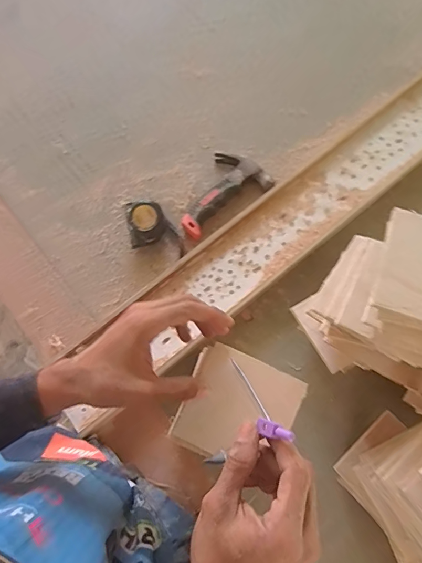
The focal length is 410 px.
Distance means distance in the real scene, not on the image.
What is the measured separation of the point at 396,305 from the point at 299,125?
42.8 cm

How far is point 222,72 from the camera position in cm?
72.3

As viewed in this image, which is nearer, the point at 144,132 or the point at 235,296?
the point at 235,296

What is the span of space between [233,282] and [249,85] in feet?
1.176

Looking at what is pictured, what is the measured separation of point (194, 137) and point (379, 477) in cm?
55.4

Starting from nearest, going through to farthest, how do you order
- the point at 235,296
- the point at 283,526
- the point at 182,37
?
the point at 283,526
the point at 235,296
the point at 182,37

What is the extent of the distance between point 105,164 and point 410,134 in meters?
0.496

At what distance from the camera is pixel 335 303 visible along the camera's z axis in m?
0.424

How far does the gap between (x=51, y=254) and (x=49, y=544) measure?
1.383 ft

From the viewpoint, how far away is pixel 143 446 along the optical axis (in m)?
0.550

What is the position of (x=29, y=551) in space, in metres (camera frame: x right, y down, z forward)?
(-0.130, 0.193, 0.295)

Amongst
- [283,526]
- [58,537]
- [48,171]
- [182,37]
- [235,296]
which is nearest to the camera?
[283,526]

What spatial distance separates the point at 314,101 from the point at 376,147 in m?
0.136

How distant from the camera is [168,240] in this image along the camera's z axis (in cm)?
63.8

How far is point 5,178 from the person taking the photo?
67.8 cm

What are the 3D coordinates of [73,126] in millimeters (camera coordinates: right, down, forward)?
(-234, -263, 700)

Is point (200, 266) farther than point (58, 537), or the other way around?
point (200, 266)

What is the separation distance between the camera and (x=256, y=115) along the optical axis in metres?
0.694

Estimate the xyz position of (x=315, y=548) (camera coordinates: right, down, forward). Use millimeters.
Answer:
(72, 184, 285)

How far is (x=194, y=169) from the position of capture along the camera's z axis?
672 millimetres

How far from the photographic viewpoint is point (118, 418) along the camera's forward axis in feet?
1.823

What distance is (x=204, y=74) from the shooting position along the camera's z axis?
72.5 cm
